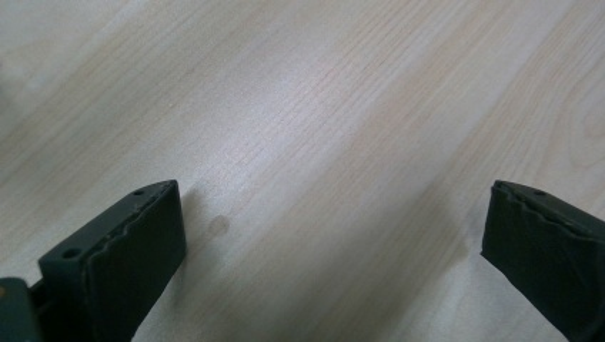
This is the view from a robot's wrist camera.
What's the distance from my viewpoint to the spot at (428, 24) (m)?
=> 0.120 metres
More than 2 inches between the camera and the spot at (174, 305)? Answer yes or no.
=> Yes
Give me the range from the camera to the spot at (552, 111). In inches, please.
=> 4.6 inches
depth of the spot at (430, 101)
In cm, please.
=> 11.3 centimetres
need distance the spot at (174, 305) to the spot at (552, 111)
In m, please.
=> 0.149 metres
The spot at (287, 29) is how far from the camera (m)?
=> 0.114 metres
